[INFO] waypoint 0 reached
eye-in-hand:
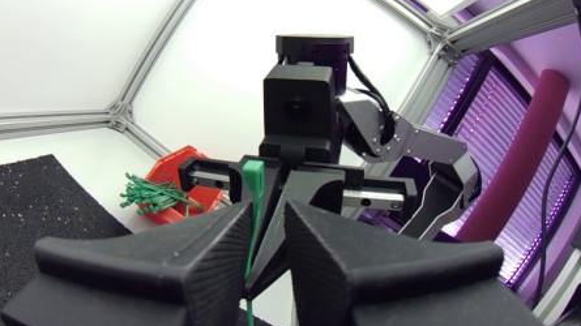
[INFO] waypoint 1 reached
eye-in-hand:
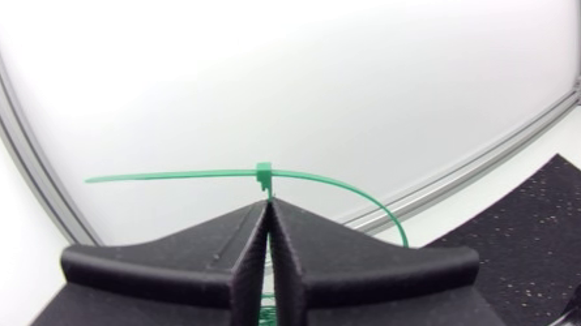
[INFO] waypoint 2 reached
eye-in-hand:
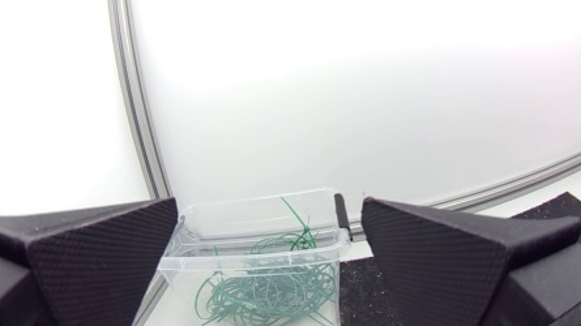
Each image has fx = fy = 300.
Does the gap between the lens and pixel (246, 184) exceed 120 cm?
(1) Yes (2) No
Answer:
(2)
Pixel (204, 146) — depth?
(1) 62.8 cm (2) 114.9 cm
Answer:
(1)
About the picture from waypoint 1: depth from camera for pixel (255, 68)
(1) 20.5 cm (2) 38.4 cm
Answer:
(2)
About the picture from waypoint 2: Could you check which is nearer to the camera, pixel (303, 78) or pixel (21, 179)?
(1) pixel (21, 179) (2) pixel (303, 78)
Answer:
(1)
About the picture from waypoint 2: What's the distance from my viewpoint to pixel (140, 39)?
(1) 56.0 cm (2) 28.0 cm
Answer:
(1)
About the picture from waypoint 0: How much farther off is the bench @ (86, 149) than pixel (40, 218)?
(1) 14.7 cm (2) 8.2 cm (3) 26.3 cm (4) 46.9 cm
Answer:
(3)
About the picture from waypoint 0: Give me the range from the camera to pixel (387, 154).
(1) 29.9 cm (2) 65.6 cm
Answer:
(1)
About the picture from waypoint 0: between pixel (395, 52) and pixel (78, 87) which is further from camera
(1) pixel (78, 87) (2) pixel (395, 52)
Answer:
(2)
